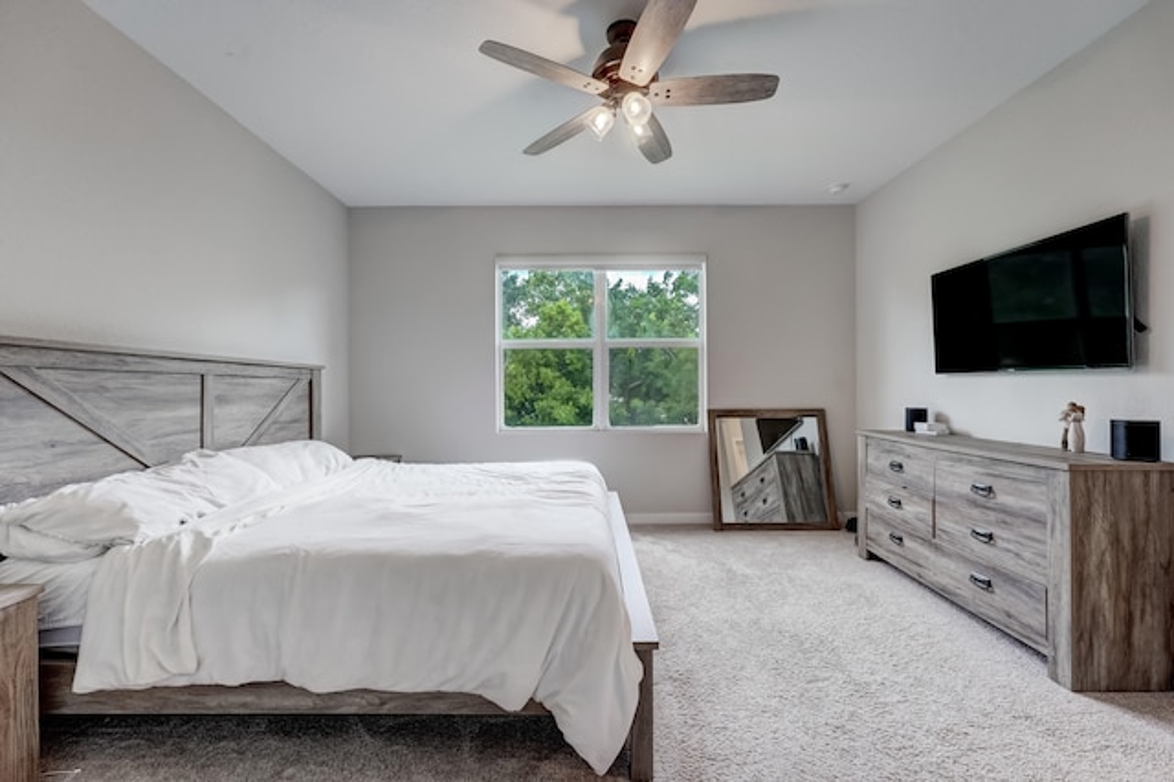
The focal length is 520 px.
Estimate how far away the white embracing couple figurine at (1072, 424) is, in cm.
226.4
